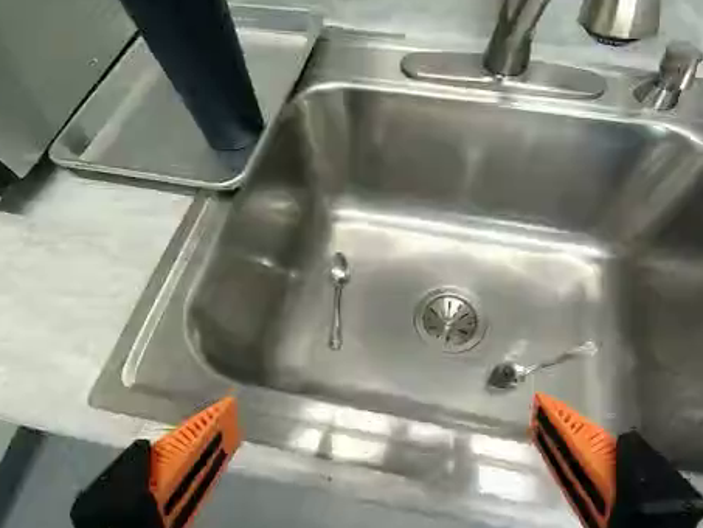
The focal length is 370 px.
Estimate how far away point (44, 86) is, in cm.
38.6
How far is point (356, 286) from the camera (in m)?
0.462
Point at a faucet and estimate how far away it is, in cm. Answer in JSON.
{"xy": [531, 2], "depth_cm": 36.6}
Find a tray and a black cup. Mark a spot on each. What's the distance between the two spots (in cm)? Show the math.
Tray: at (159, 109), depth: about 47.1 cm
Black cup: at (190, 48), depth: about 32.8 cm
Gap across the image: about 11.7 cm
Depth gap = 47.1 - 32.8 = 14.3 cm
Distance = sqrt(gap across the image^2 + depth gap^2) = sqrt(11.7^2 + 14.3^2) = 18.5 cm
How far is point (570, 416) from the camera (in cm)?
15.3
